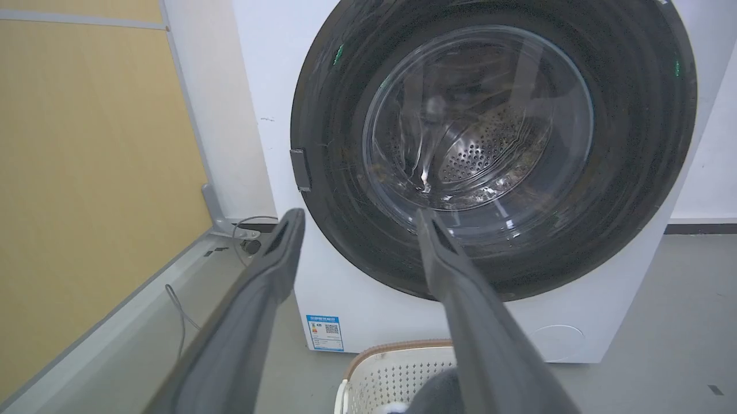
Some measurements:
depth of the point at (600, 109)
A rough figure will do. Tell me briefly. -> Roughly 13 inches.
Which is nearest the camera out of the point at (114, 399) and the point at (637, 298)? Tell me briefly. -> Pretty sure it's the point at (114, 399).
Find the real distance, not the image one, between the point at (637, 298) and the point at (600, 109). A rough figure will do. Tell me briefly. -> Best guess: 27 inches.
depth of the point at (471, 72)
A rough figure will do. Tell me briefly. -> 14 inches or so.
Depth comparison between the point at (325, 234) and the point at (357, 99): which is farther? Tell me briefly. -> Looks like the point at (325, 234).
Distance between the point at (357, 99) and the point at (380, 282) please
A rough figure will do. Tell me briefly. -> approx 13 inches
